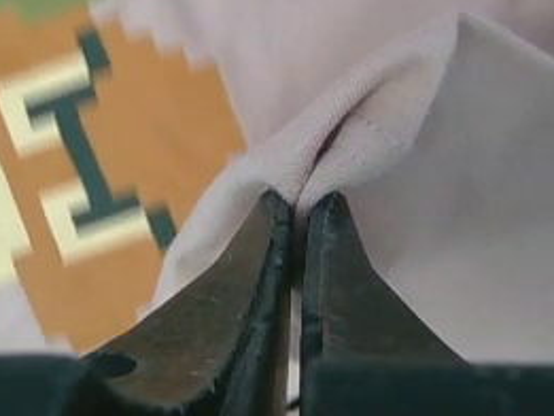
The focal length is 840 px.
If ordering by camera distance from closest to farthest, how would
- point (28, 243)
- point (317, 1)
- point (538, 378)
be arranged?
point (538, 378), point (317, 1), point (28, 243)

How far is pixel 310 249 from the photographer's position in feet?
0.375

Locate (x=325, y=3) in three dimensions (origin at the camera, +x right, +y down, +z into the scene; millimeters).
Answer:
(14, -58, 230)

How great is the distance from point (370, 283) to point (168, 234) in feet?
0.499

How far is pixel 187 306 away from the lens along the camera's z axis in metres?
0.095

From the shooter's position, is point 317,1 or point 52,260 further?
point 52,260

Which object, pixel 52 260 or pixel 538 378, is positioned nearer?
pixel 538 378

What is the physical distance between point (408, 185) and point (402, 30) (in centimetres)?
6.3

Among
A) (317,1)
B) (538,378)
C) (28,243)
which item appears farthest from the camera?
(28,243)

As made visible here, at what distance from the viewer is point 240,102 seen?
0.238m

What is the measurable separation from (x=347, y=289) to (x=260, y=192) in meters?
0.055

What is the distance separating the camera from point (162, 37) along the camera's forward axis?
0.237 metres

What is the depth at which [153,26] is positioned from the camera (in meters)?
0.236

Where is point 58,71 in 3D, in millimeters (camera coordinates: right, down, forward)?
(-63, -40, 241)

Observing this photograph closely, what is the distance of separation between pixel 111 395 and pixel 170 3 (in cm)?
20.5

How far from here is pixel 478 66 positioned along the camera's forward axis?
178 millimetres

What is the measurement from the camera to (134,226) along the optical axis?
0.814 feet

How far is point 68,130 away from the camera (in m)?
0.245

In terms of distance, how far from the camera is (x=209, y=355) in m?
0.080

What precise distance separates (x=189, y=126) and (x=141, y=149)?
16mm

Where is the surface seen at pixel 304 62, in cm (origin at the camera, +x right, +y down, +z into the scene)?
(0.8, -4.1, 23.4)

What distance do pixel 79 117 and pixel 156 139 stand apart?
2.3cm
